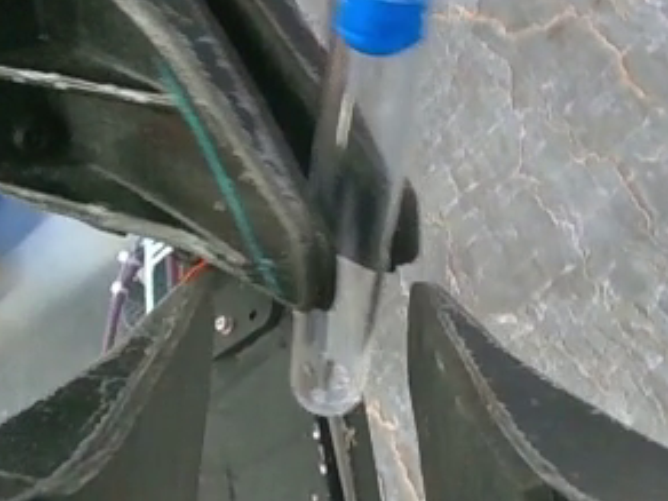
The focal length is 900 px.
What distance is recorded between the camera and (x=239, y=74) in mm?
127

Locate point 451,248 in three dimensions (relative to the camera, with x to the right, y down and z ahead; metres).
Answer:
(0.058, -0.002, 0.447)

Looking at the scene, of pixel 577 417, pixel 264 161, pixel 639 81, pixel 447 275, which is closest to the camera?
pixel 577 417

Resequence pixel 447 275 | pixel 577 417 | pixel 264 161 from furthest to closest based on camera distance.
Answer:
pixel 447 275
pixel 264 161
pixel 577 417

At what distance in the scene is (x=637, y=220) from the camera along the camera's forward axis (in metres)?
0.382

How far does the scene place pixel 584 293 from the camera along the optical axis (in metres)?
0.386

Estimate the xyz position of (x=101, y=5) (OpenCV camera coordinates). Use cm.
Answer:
(-3.8, -4.0, 14.2)

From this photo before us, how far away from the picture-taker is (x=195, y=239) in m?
0.142

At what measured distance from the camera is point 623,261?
379 mm

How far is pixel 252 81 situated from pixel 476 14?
1.317ft

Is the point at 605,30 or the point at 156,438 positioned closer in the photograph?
the point at 156,438

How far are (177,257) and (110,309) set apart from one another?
0.224ft

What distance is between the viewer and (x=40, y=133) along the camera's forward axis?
0.165m

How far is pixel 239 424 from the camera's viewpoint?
0.493 m

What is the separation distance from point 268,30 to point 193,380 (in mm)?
53

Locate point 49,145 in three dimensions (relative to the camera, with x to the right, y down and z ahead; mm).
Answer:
(-53, -20, 166)

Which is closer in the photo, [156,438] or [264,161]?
[156,438]

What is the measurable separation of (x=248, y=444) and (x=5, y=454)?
41.1cm

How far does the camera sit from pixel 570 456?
0.258 ft

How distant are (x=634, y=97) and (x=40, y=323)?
1.588ft

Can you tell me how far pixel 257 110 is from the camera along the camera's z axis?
0.126m

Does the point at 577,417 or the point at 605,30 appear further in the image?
the point at 605,30

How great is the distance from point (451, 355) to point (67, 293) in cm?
61.9
